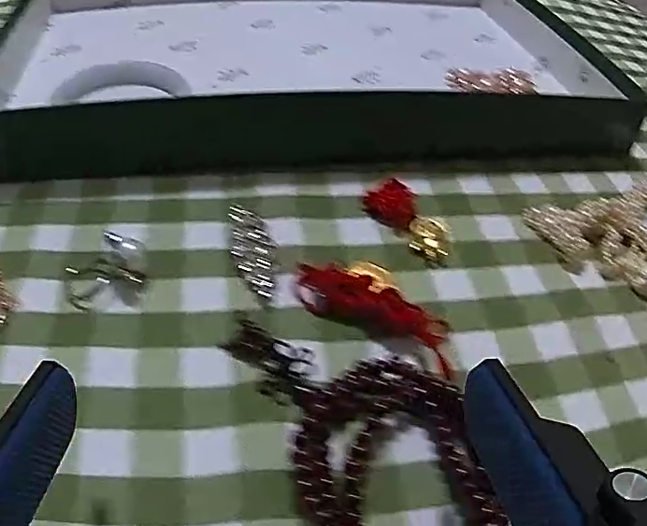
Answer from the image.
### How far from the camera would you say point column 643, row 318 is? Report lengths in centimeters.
About 19.7 cm.

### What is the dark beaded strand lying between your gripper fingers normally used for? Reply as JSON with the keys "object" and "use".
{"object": "beaded strand", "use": "worn as jewelry"}

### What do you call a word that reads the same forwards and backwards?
A word that reads the same in both directions is called a palindrome.

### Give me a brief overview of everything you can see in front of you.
Several pieces of jewelry and small ornaments are spread out on a tablecloth, including dark red beads, a silver piece, and red and gold items. Behind them is an open, shallow box with a pale ring and some pinkish beads inside. Your two gripper fingers show at the lower left and right.

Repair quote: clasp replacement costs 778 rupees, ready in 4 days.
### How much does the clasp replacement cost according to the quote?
778 rupees

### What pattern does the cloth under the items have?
Green and white checks

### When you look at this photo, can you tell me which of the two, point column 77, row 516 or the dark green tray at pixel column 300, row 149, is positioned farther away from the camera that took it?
Probably the dark green tray at pixel column 300, row 149.

